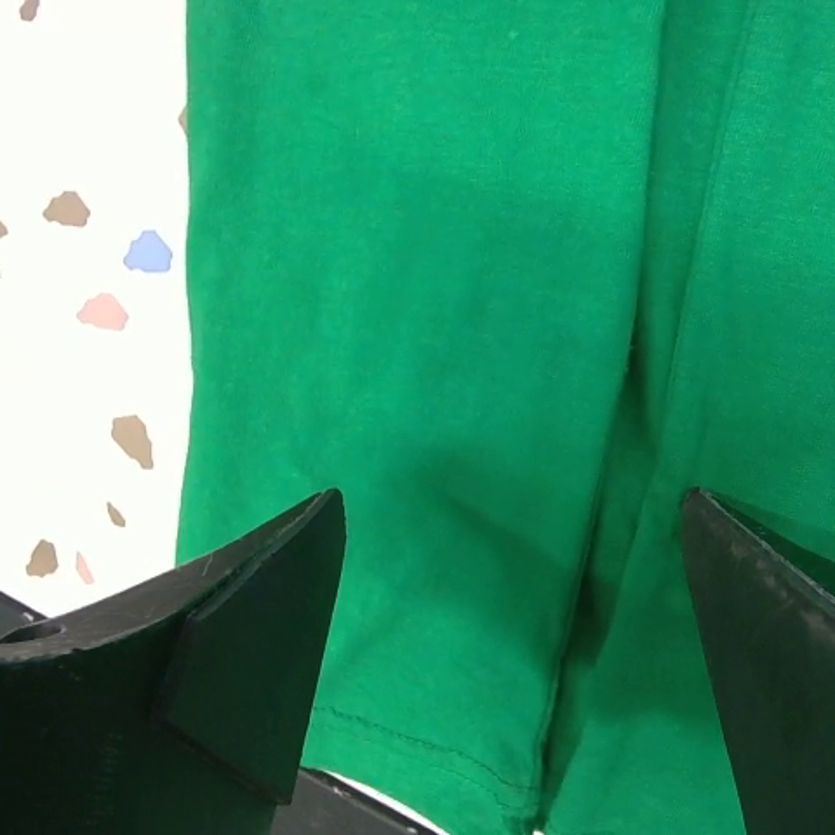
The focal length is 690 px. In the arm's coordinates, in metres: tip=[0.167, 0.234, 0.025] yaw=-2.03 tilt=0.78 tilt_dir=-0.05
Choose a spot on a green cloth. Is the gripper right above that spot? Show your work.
Green cloth: at (545, 268)
Spot straight below the gripper: (524, 501)
Gap right in the picture ≈ 0.005 m
Gap up in the picture ≈ 0.051 m
Picture right, in the arm's axes = (cos(yaw), sin(yaw)) = (cos(-2.03), sin(-2.03)) = (-0.443, -0.896)
Picture up, in the arm's axes = (-sin(yaw), cos(yaw)) = (0.896, -0.443)
Move = gap right * picture right + gap up * picture up = 0.005 * (-0.443, -0.896) + 0.051 * (0.896, -0.443) = (0.043, -0.027) m
Goal = tip + move = (0.167, 0.234) + (0.043, -0.027) = (0.210, 0.207) m
Length of the move = sqrt(0.043^2 + (-0.027)^2) = 0.051 m
Lined up (within 0.02 m)? 0.051 >= 0.02, so no
